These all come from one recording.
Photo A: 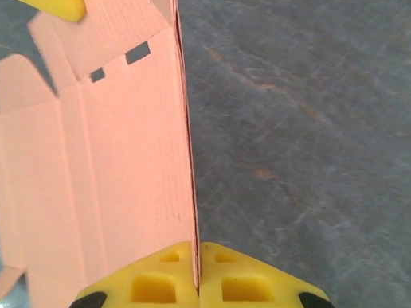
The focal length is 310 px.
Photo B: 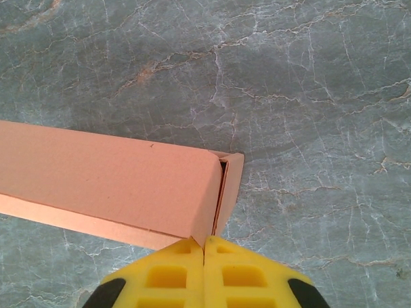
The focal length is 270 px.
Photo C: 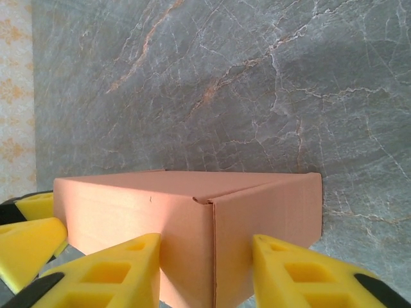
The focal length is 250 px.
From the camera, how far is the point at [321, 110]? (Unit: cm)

15.2 cm

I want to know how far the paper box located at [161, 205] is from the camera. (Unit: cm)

9.4 cm

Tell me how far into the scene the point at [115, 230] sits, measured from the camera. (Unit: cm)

11.8 cm

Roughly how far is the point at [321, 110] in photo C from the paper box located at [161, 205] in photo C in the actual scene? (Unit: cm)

11.3 cm

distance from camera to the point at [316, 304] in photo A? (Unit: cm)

6.2 cm

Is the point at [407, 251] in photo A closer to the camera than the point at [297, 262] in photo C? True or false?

false

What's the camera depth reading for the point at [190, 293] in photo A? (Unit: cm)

6.6 cm

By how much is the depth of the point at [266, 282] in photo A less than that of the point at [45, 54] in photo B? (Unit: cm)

16.9 cm

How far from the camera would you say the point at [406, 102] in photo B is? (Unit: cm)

18.0 cm

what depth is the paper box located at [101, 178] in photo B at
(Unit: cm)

10.0 cm

